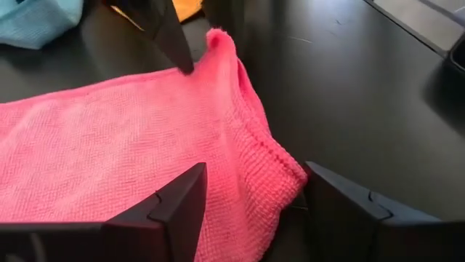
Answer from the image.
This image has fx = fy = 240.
Q1. If the goal is to get the blue towel seen at column 36, row 20 farther from the photo's vertical midline, should I tap its left or right side?
A) right B) left
A1. A

Q2. Taking x to grow rightward, would the offset dx = x_object - x_centre for the blue towel seen at column 36, row 20 be negative or positive?
A) negative B) positive
A2. A

Q3. If the photo were mistakenly rotated 180 degrees and then flipped left-to-right, which side of centre would the cloth seen at column 100, row 140 be on, left or right?
A) left B) right
A3. A

